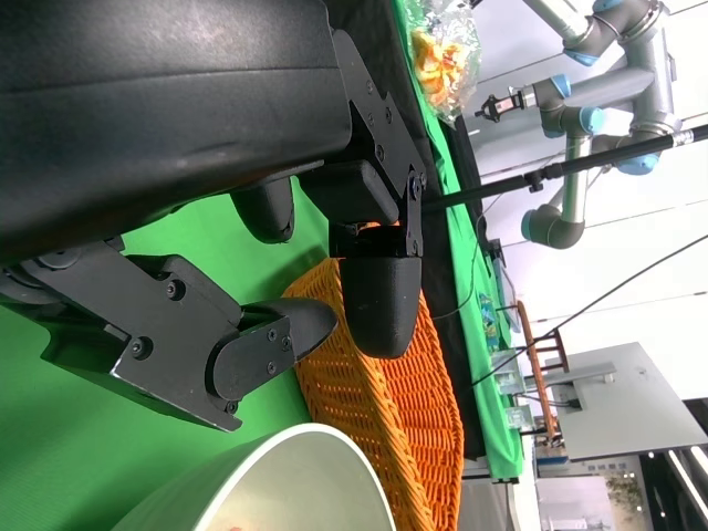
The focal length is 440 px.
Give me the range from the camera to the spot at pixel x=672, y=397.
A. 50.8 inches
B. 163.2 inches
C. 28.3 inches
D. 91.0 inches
A.
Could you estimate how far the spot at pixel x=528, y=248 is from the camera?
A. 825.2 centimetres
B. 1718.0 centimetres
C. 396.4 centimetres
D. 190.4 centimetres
D.
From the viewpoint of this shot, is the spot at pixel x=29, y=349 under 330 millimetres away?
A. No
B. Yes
B.
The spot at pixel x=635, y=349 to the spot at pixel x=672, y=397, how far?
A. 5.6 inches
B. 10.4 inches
B.
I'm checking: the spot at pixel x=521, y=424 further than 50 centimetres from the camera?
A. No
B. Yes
B.
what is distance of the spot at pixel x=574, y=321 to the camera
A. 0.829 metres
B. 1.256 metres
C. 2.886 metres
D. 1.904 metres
D.
